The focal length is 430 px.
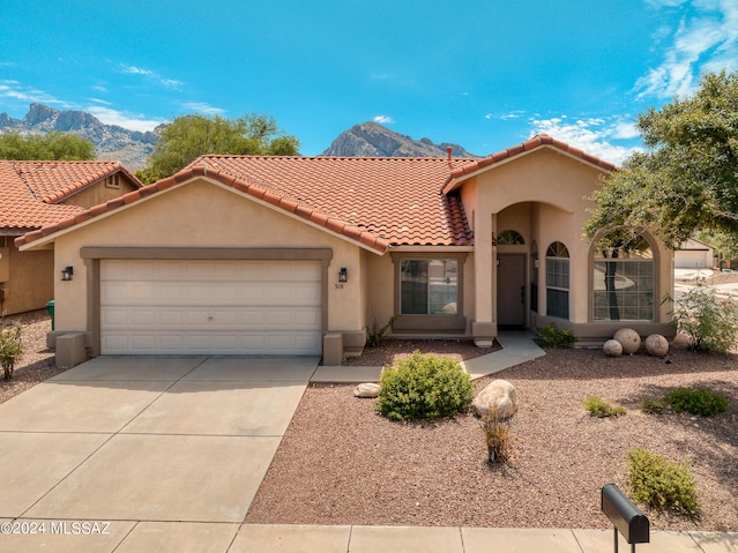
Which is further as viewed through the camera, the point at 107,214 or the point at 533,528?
the point at 107,214

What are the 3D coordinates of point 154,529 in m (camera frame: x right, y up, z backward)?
(-2.16, -2.54, -4.34)

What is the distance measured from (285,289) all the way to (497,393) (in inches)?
219

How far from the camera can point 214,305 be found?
10440 millimetres

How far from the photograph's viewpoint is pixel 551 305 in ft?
39.9

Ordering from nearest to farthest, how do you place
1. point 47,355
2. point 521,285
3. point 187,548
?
point 187,548 → point 47,355 → point 521,285

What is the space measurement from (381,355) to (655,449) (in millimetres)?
6075

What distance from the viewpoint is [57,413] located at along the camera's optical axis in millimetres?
7141

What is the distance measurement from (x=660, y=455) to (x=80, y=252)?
11817 mm

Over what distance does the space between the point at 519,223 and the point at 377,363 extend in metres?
6.54

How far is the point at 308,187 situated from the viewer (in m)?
14.5

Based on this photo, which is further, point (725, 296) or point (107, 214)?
point (725, 296)

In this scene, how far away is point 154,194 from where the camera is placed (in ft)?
32.5

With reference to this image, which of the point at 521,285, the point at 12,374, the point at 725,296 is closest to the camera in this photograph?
the point at 12,374

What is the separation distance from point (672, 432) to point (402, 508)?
4257 mm

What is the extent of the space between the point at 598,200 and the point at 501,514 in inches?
278

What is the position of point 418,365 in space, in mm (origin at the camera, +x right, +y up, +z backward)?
(838, -1500, -7306)

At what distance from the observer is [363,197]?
45.5ft

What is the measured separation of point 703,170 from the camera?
7.18 metres

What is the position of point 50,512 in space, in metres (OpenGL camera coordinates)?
(-3.40, -2.51, -4.60)

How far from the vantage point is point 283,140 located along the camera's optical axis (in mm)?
45672

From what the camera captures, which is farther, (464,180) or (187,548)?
(464,180)

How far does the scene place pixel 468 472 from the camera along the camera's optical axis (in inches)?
207
